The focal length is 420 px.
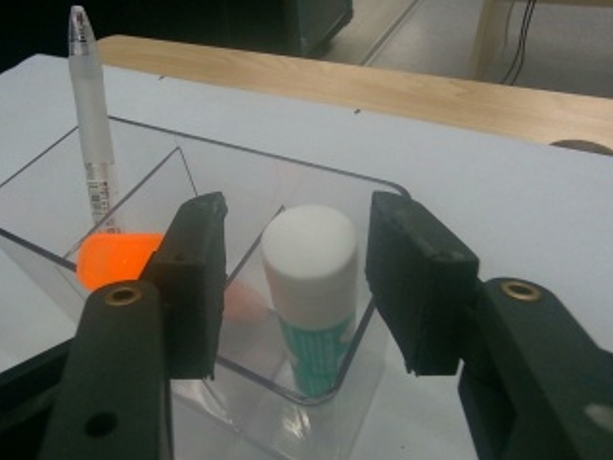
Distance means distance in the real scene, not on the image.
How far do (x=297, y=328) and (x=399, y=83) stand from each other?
32.9 centimetres

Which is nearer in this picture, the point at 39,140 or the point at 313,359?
the point at 313,359

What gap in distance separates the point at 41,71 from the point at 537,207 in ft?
1.603

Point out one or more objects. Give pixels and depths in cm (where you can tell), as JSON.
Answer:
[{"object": "glue stick", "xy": [309, 288], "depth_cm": 10.3}, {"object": "orange marker", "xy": [112, 259], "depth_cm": 9.2}, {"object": "white pen", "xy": [92, 144], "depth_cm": 15.2}, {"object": "clear holder", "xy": [33, 240]}]

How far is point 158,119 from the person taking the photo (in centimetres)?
34.4

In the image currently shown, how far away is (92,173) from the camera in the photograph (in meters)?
0.156

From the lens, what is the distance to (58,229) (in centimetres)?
15.4

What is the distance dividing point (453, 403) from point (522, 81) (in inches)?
68.85

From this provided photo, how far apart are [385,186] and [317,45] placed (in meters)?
1.856

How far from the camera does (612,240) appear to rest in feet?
0.749

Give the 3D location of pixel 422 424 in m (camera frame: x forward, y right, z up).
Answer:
(0.172, 0.046, -0.078)

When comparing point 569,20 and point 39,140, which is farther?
point 569,20

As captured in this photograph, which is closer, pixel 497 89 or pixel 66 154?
pixel 66 154

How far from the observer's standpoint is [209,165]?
0.149 meters

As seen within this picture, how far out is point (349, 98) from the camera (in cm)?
37.9

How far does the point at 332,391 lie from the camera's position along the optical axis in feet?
0.310

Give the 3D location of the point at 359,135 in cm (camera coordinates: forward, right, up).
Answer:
(30.6, 3.7, 6.9)

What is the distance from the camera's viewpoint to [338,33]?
194.6 centimetres
